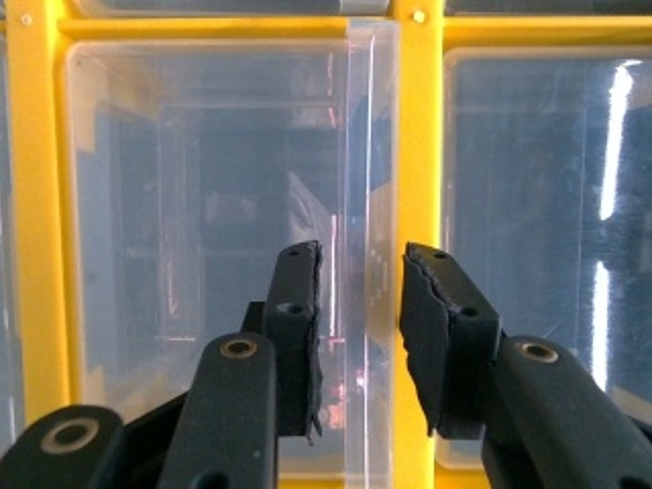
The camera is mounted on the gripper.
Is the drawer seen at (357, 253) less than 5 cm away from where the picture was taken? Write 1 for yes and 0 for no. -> 0
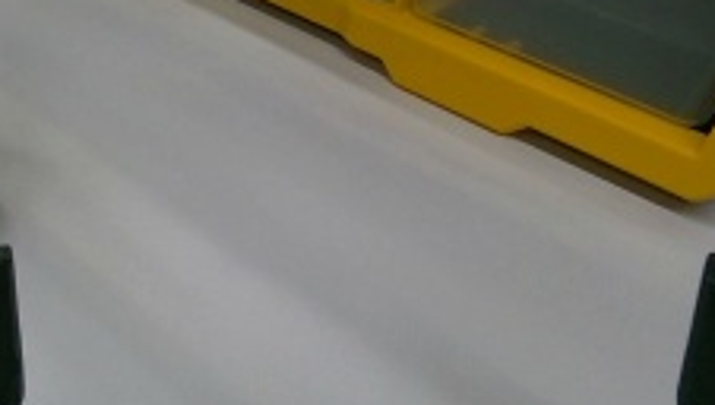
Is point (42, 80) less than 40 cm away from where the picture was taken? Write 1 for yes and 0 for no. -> 1
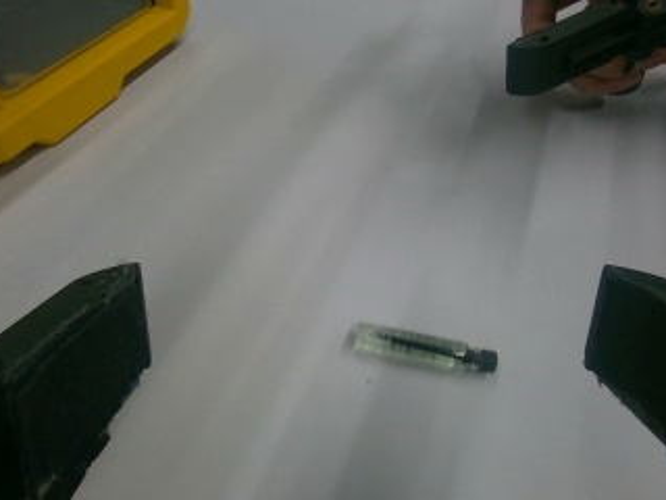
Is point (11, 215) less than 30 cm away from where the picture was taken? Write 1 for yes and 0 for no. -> 1
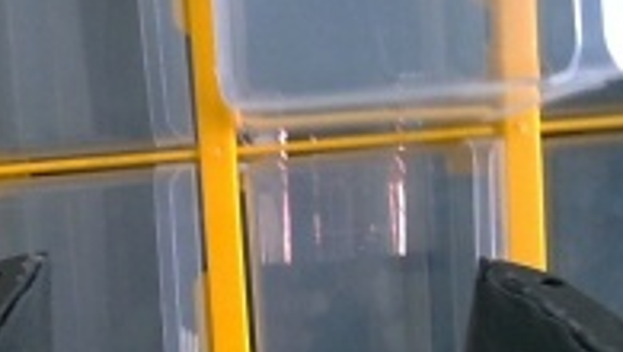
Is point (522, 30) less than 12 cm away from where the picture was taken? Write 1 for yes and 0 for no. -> 0
